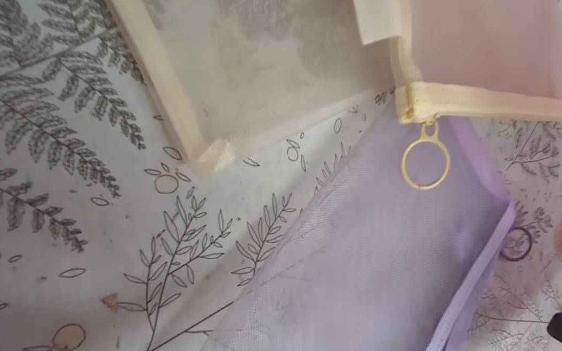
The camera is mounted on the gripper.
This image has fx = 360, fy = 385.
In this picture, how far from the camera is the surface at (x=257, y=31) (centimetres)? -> 16.1 centimetres.
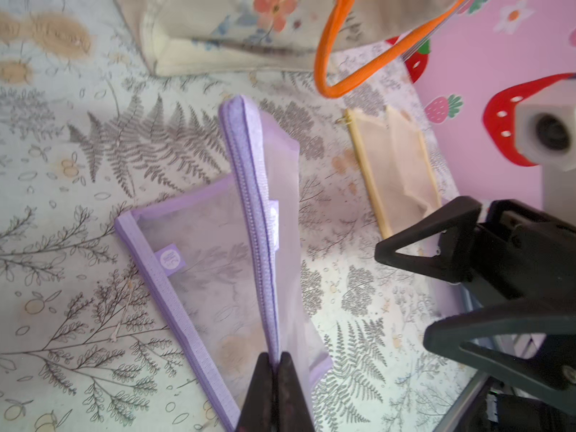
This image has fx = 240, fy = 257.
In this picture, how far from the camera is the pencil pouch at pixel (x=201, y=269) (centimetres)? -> 21.2 centimetres.
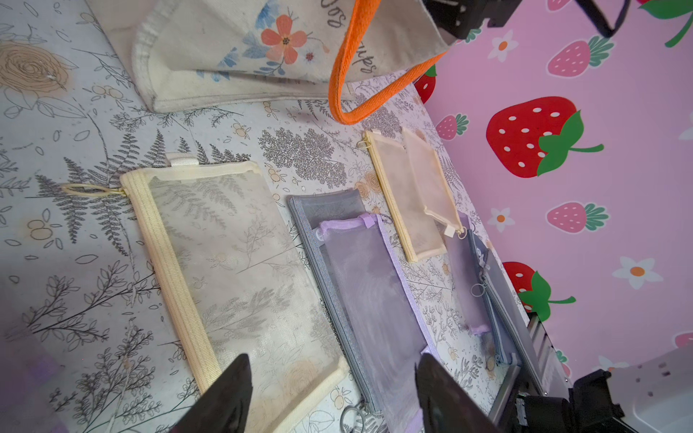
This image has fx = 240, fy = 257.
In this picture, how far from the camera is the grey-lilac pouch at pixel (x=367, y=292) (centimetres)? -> 29.5 centimetres.
